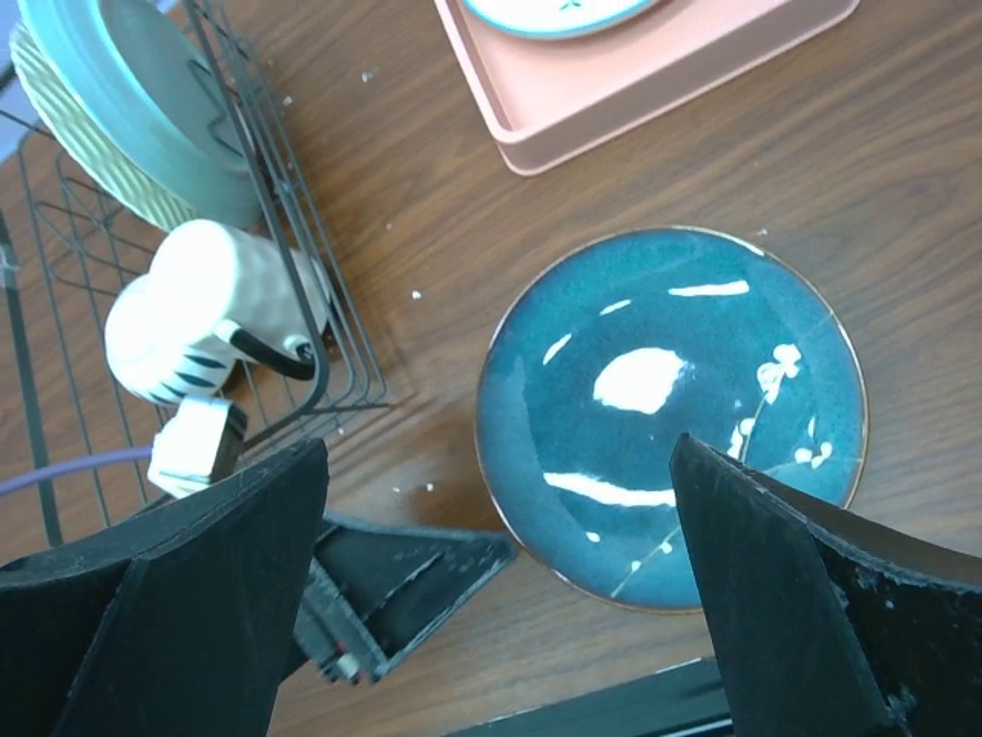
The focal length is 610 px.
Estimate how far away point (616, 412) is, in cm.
36.4
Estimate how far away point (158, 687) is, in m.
0.077
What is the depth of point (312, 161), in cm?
49.3
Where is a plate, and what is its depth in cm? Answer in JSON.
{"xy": [655, 337], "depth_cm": 35.7}
